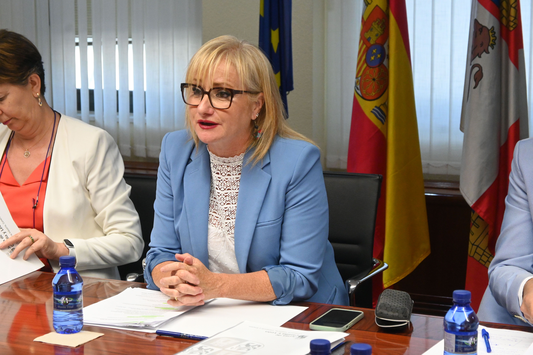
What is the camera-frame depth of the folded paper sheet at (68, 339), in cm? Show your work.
Edges: (36, 338), (103, 334)
Physical size across the line of sight ~ 14.0 cm
Size in the image = sqrt((103 - 36)**2 + (338 - 334)**2) = 67 px
Focal length ~ 1530 px
Depth = focal length * physical size / size in the image = 1530 * 14.0 / 67 = 319.7 cm
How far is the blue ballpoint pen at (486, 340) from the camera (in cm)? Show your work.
Edges: (484, 328), (488, 353)
Physical size across the line of sight ~ 5.0 cm
Size in the image = sqrt((488 - 484)**2 + (353 - 328)**2) = 25 px
Depth = focal length * physical size / size in the image = 1530 * 5.0 / 25 = 306.0 cm
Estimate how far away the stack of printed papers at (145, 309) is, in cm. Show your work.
Edges: (87, 306), (186, 311)
Physical size across the line of sight ~ 21.6 cm
Size in the image = sqrt((186 - 87)**2 + (311 - 306)**2) = 99 px
Depth = focal length * physical size / size in the image = 1530 * 21.6 / 99 = 333.8 cm
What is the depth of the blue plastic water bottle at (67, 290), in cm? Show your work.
Edges: (67, 255), (67, 334)
Physical size across the line of sight ~ 16.5 cm
Size in the image = 334 - 255 = 79 px
Depth = focal length * physical size / size in the image = 1530 * 16.5 / 79 = 319.6 cm
